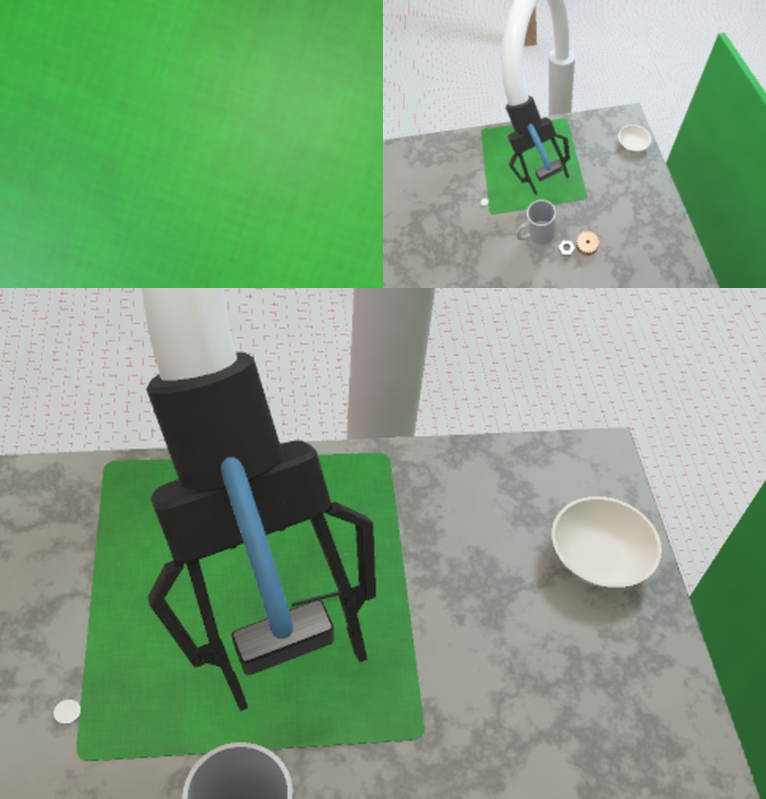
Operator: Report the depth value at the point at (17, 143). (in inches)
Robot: 5.9 inches from the camera.
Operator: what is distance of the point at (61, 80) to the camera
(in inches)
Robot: The point at (61, 80) sits about 5.7 inches away.
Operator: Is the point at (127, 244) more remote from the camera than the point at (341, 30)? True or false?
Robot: true
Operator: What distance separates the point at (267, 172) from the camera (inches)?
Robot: Somewhere near 5.3 inches.
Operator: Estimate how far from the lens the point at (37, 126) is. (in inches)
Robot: Depth: 5.8 inches.
